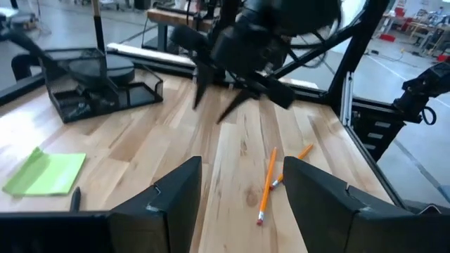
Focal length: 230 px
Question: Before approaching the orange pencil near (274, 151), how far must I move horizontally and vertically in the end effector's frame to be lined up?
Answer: You'd move 0.084 m to the right and 0.143 m down.

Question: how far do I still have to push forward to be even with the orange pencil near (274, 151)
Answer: 0.314 m in the pointing direction.

